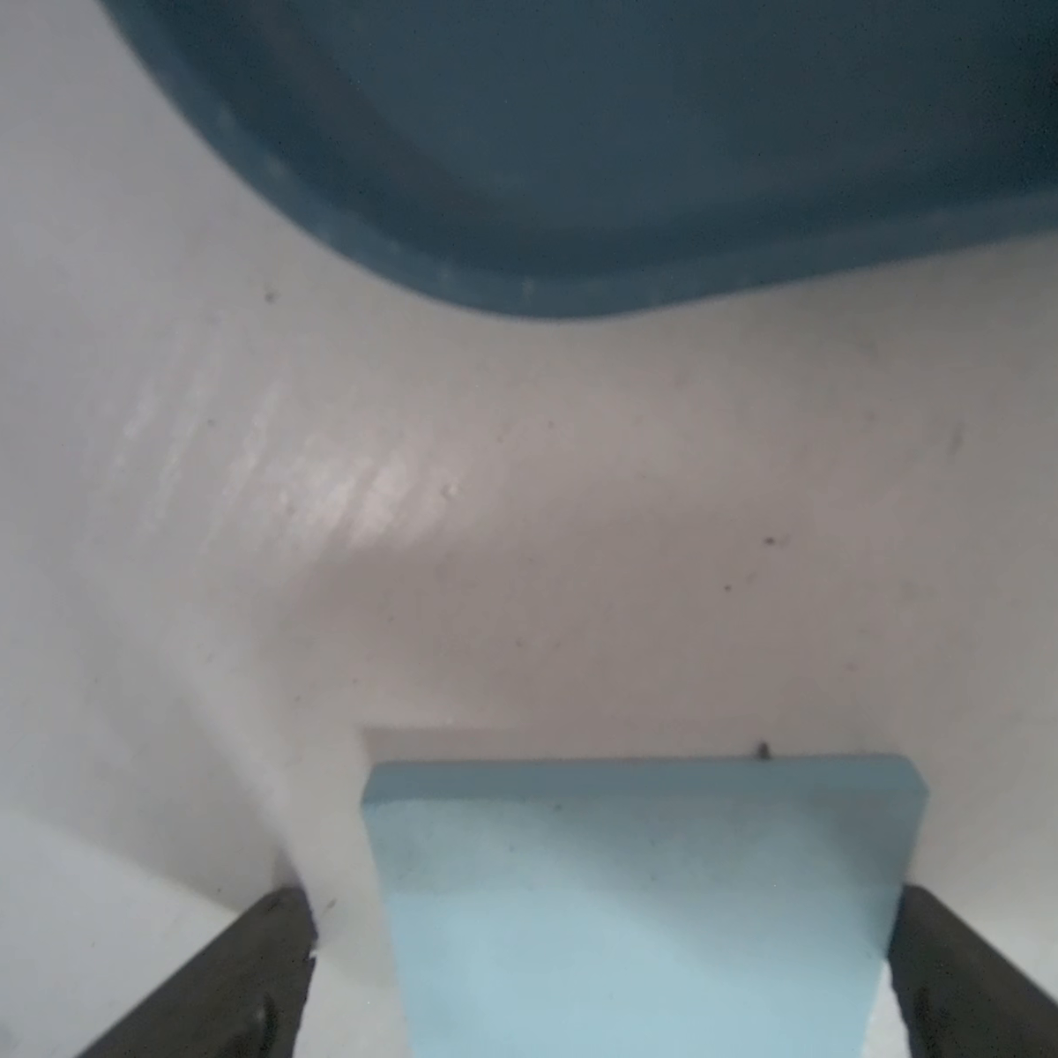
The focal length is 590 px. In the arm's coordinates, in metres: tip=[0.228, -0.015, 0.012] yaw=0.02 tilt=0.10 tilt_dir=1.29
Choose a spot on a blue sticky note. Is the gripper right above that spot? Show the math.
Blue sticky note: pixel (640, 823)
Spot straight below the gripper: (571, 905)
Error right in the picture ≈ 0.009 m
Error up in the picture ≈ 0.019 m
Picture right, in the arm's axes = (cos(yaw), sin(yaw)) = (cos(0.02), sin(0.02)) = (1.000, 0.020)
Picture up, in the arm's axes = (-sin(yaw), cos(yaw)) = (-0.020, 1.000)
Move = error right × picture right + error up × picture up = 0.009 × (1.000, 0.020) + 0.019 × (-0.020, 1.000) = (0.009, 0.019) m
New position = tip + move = (0.228, -0.015) + (0.009, 0.019) = (0.237, 0.004) m
Length of the move = √(0.009² + 0.019²) = 0.021 m
Lined up (within 0.02 m)? 0.021 ≥ 0.02, so no
